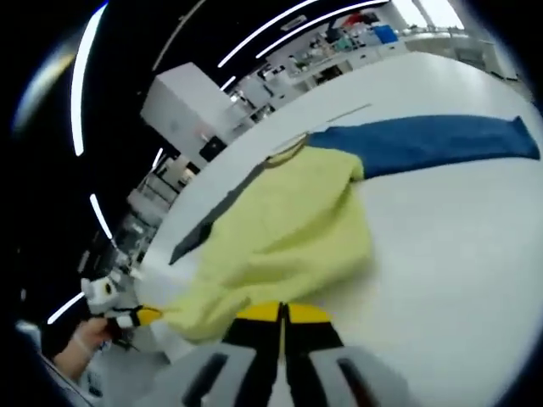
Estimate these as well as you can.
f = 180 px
From the viewpoint, the spot at pixel (166, 223) is farther than the spot at pixel (358, 108) by approximately 0.836 m.
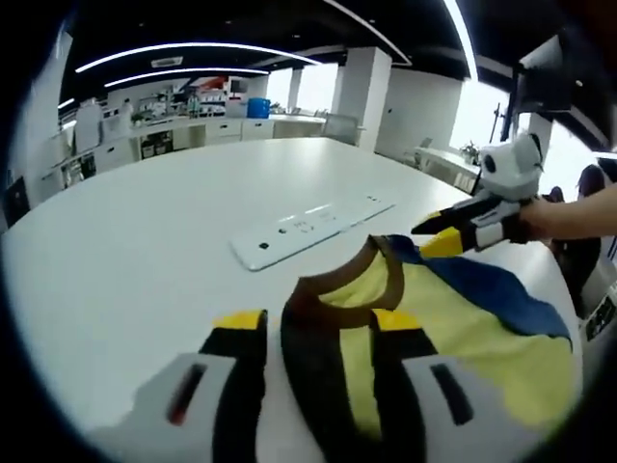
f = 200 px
From the viewpoint, the spot at pixel (203, 123) is farther than the spot at pixel (459, 297) by approximately 1.389 m.
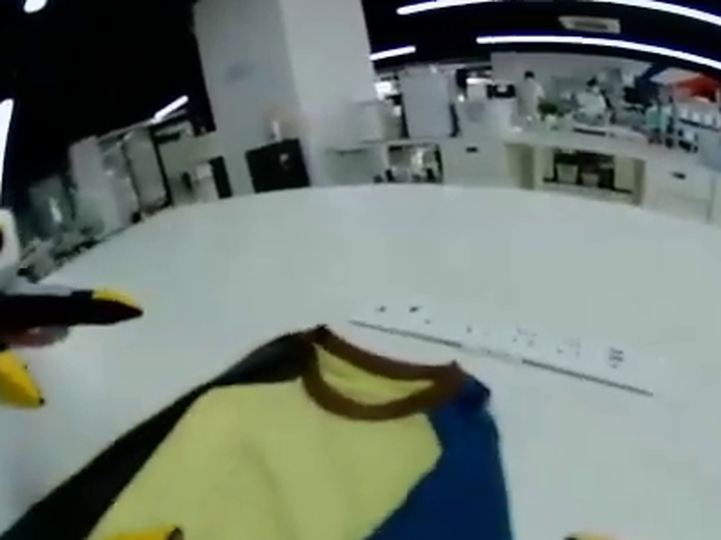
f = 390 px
From the viewpoint, the spot at pixel (95, 207) is farther than the spot at pixel (249, 130) by approximately 1.986 m.
